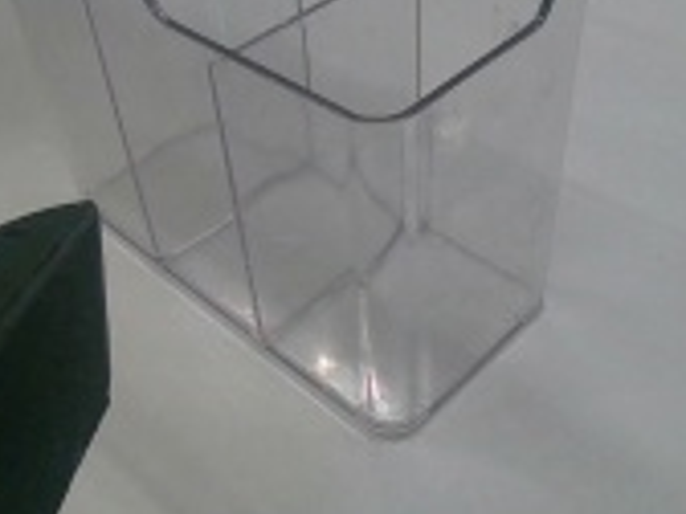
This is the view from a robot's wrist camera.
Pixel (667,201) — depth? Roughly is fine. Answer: 25 centimeters
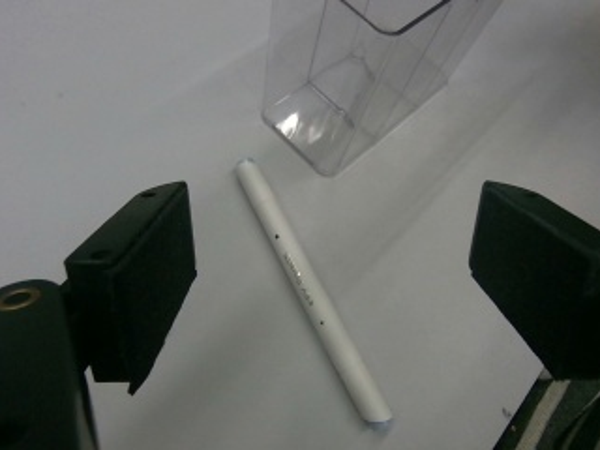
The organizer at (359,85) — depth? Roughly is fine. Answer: 17 centimeters
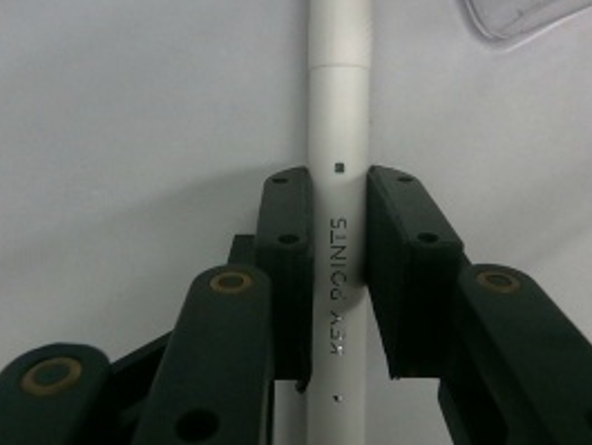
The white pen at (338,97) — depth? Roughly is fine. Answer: 9 centimeters
